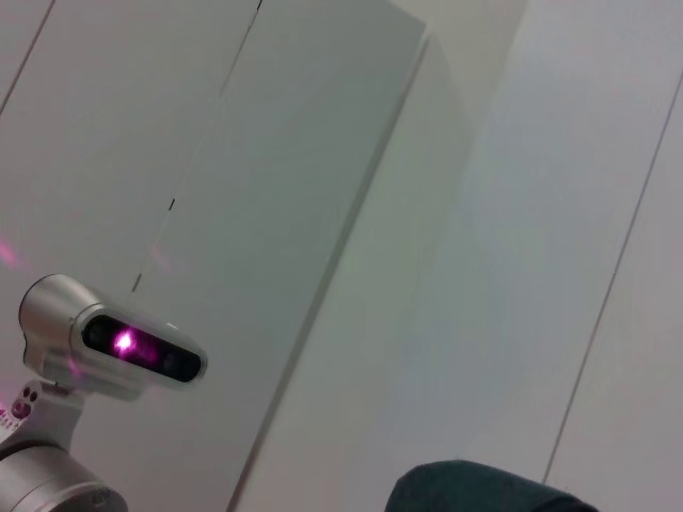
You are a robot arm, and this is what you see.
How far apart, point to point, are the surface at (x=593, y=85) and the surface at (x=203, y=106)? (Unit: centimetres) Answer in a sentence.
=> From the surface at (x=593, y=85) to the surface at (x=203, y=106) it is 62.4 cm.
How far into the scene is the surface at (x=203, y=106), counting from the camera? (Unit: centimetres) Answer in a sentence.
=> The range from the camera to the surface at (x=203, y=106) is 108.5 cm.
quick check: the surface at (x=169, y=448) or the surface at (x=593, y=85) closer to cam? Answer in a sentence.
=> Of the surface at (x=169, y=448) and the surface at (x=593, y=85), the lower depth value goes to the surface at (x=593, y=85).
